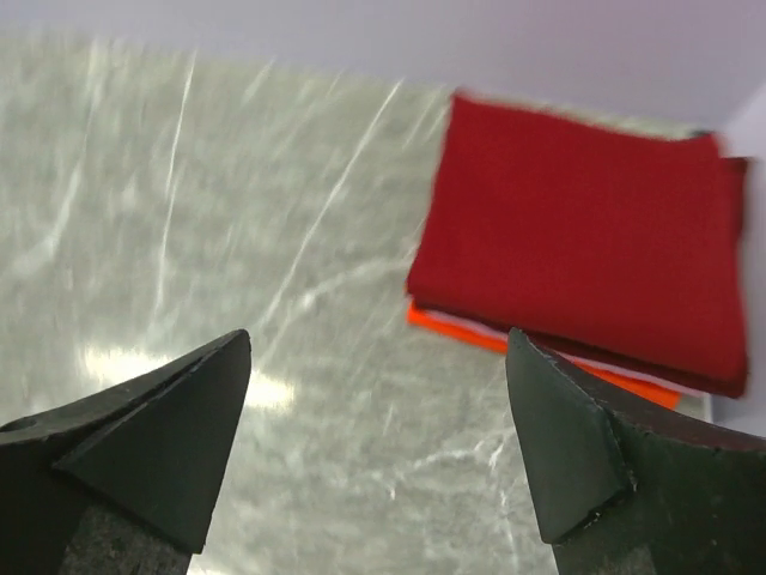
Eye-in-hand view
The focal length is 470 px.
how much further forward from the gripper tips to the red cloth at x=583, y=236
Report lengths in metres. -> Around 0.197 metres
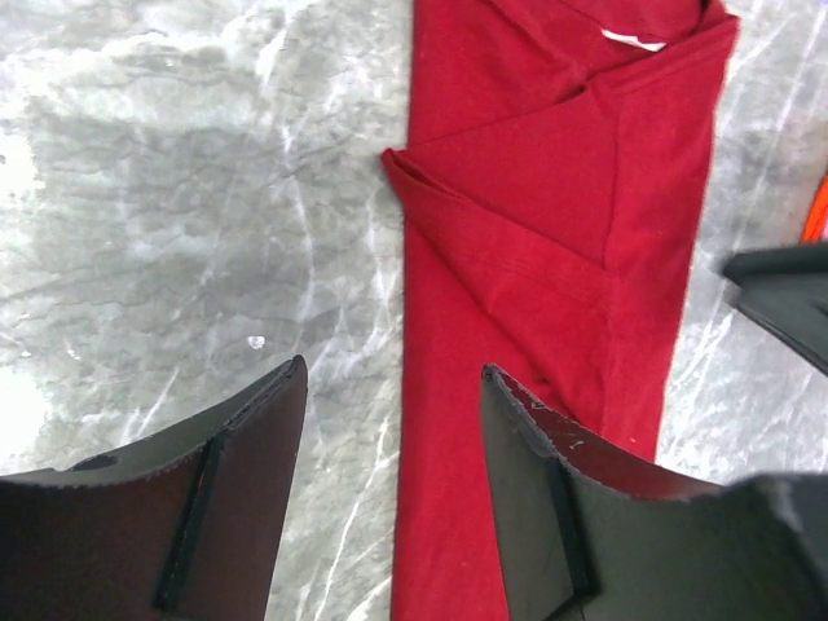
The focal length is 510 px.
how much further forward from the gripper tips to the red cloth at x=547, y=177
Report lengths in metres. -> Around 0.157 metres
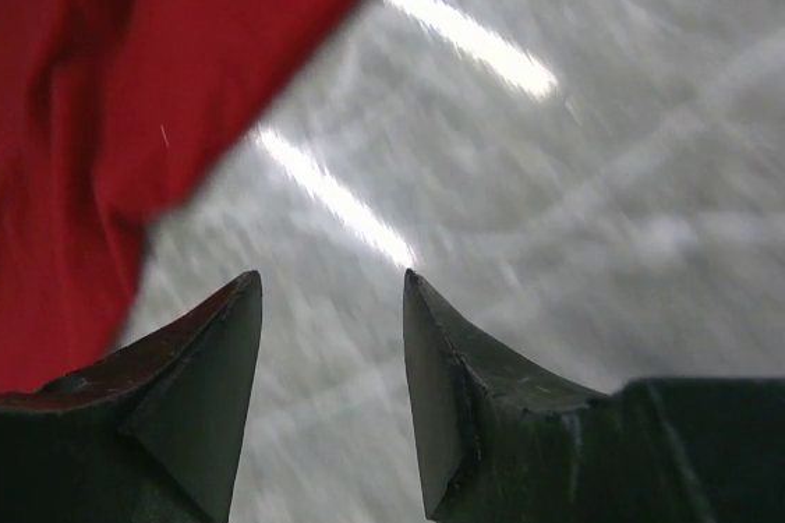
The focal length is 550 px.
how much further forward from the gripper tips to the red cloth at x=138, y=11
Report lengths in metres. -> Around 0.189 metres
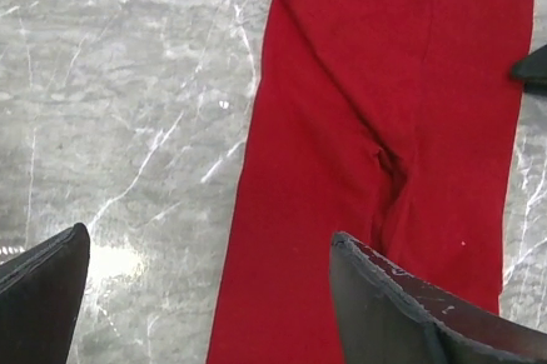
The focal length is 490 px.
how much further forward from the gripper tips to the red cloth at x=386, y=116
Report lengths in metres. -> Around 0.222 metres
